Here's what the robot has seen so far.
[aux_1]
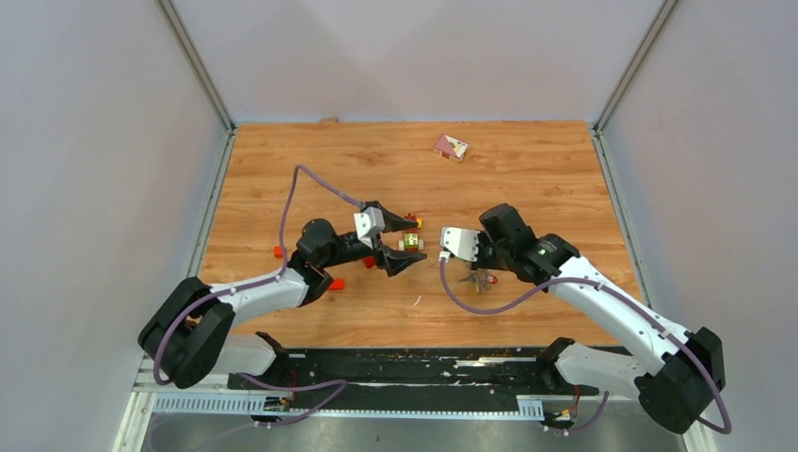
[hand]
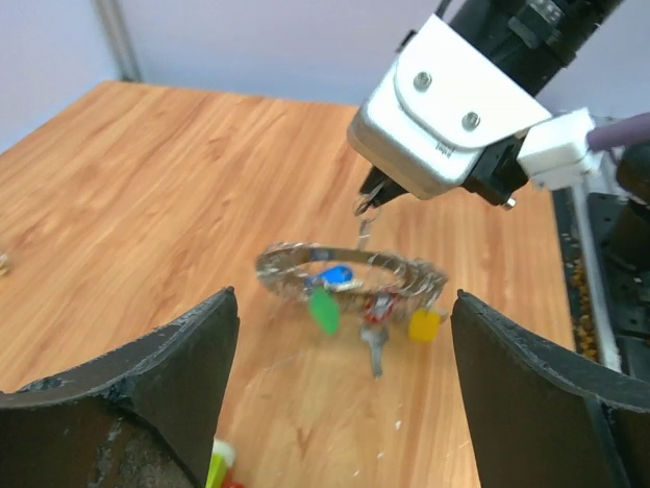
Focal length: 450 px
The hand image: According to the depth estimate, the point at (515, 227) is 479 mm from the camera.
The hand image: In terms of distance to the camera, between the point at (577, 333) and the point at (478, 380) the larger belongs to the point at (577, 333).
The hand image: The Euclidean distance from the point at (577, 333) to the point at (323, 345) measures 233 mm.
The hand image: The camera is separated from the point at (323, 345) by 383 mm.
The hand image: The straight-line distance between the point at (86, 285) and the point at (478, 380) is 424 mm.
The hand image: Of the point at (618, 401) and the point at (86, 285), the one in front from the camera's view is the point at (618, 401).
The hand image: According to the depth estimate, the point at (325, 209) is 514 mm from the camera.
